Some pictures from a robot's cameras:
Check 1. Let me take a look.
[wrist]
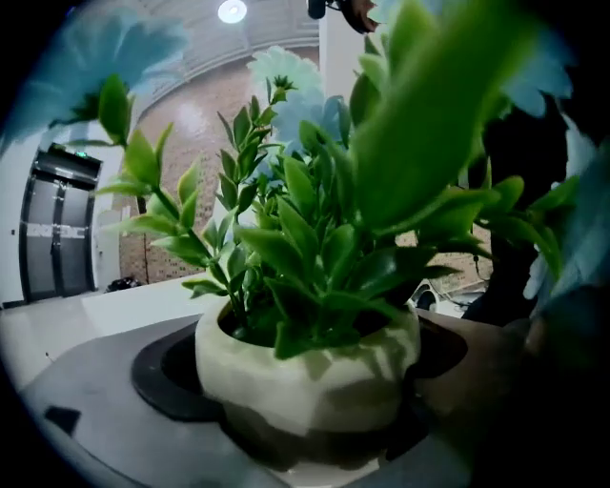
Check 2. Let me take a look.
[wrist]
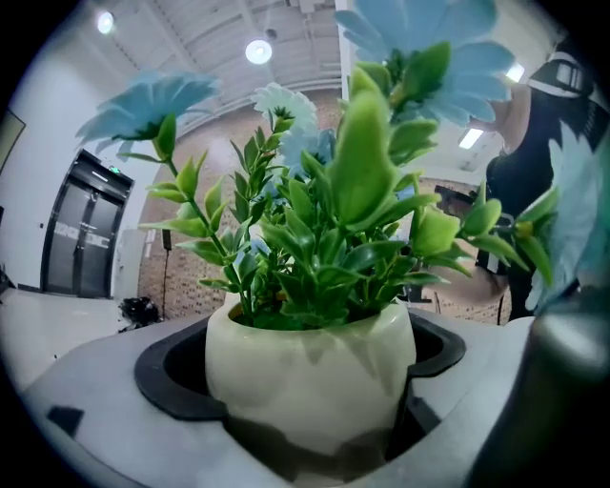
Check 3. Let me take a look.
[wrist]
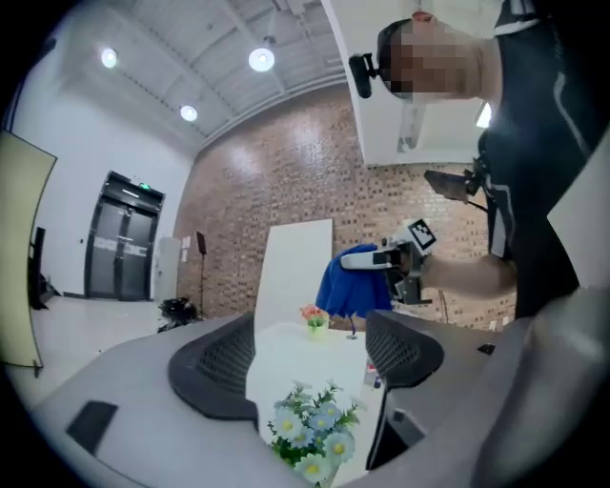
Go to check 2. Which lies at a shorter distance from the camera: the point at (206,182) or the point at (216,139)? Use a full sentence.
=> Between the point at (216,139) and the point at (206,182), the nearer to the camera turns out to be the point at (206,182).
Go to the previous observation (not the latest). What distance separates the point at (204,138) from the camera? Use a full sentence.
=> The camera sees the point at (204,138) at a depth of 2.83 meters.
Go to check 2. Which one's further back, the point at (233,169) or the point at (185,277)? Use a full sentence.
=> Seen from the camera, of the point at (233,169) and the point at (185,277) the further one is the point at (233,169).
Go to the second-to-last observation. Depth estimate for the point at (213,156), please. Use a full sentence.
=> The point at (213,156) is at a depth of 2.49 meters.
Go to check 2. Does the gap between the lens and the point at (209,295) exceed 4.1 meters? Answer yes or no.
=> no
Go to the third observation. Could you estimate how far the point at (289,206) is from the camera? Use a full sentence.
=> The point at (289,206) sits 2.09 meters from the camera.
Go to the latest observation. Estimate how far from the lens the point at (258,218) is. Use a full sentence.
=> Looking through the camera, the point at (258,218) is about 2.25 meters away.
